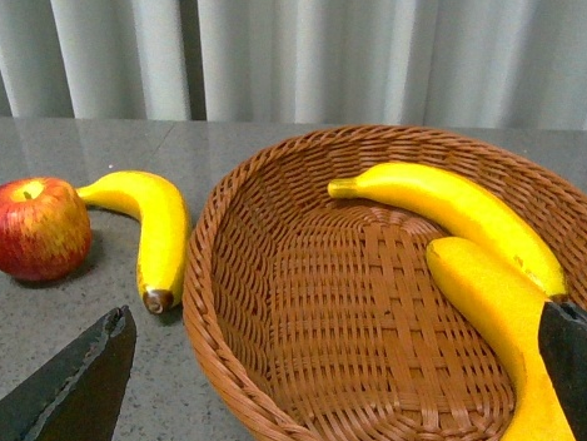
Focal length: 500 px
depth reading for the spot at pixel (144, 276):
12.5 inches
sensor-to-spot at pixel (492, 372) distance:
10.9 inches
greater camera distance (the spot at pixel (586, 336), the spot at pixel (264, 41)):
the spot at pixel (264, 41)
the spot at pixel (364, 172) vs the spot at pixel (190, 317) closest:
the spot at pixel (190, 317)
distance camera to the spot at pixel (163, 400):
10.7 inches
real distance the spot at pixel (586, 336) to the spot at pixel (144, 276):
10.7 inches
